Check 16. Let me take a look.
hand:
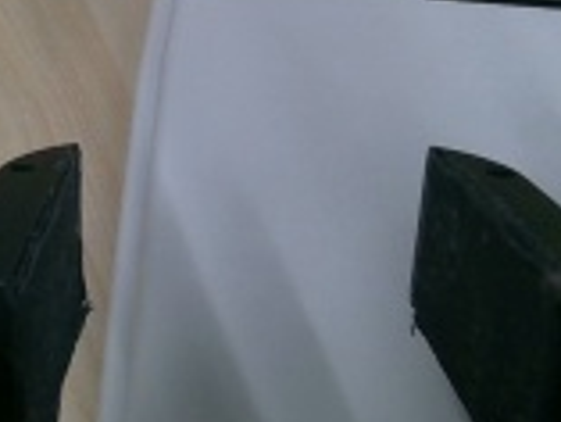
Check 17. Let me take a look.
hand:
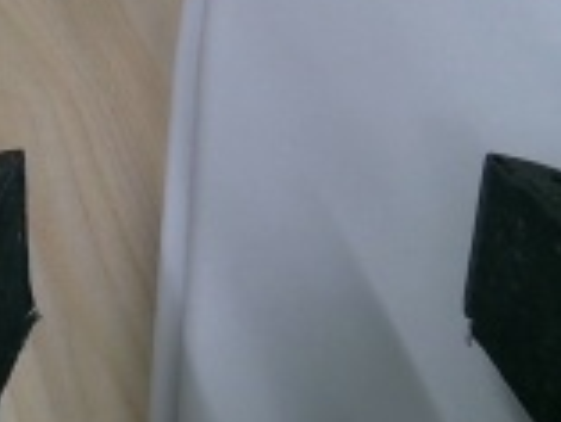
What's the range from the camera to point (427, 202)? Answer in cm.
13.9 centimeters
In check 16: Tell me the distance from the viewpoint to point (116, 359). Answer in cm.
14.6 centimeters
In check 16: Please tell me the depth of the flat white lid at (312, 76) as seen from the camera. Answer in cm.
15.5 centimeters
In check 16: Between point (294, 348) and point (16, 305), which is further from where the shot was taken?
point (294, 348)
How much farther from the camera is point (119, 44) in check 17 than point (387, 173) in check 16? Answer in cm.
2.5 centimeters
